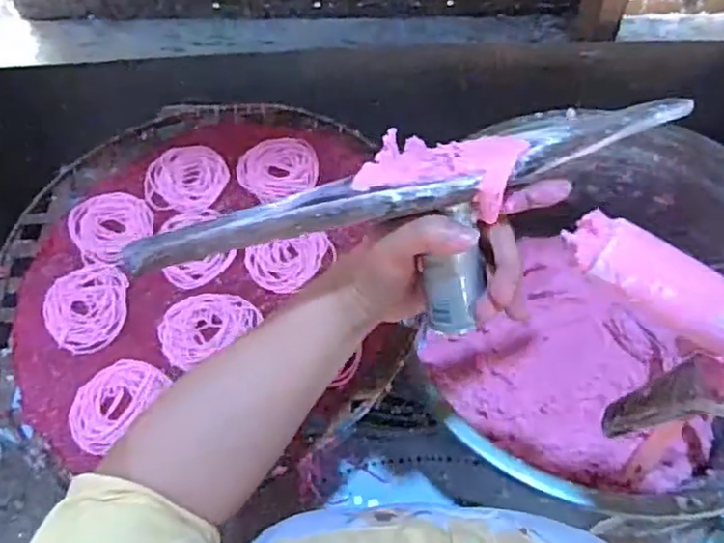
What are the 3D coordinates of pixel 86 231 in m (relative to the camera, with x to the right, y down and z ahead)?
(-0.255, -0.037, 0.593)

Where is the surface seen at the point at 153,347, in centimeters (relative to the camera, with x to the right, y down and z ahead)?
(-17.2, 6.3, 53.0)

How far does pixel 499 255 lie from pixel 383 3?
0.648m

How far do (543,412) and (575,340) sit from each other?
86 mm

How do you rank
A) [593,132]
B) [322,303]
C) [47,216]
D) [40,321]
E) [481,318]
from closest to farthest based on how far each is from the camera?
[593,132]
[322,303]
[40,321]
[47,216]
[481,318]

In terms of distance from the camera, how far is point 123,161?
635 millimetres

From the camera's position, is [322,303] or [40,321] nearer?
[322,303]

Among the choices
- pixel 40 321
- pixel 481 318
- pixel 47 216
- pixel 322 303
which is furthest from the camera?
pixel 481 318

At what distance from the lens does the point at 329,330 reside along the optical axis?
0.380 metres

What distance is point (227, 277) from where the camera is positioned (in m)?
0.559

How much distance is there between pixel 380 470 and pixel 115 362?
0.290 m

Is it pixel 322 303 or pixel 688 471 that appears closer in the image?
pixel 322 303

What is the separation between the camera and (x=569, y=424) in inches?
24.19

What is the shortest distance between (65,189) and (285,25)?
428 mm

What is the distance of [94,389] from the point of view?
51.2 cm

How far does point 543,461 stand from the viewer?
1.942 ft

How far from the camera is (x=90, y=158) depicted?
2.102ft

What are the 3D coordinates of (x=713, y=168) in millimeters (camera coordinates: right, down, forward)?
(371, -108, 674)

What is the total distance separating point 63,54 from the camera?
34.56 inches

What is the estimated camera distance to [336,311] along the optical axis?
378mm

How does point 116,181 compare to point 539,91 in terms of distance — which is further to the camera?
point 539,91

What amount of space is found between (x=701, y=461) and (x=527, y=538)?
346 mm

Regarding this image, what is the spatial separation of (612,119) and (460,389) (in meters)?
0.364
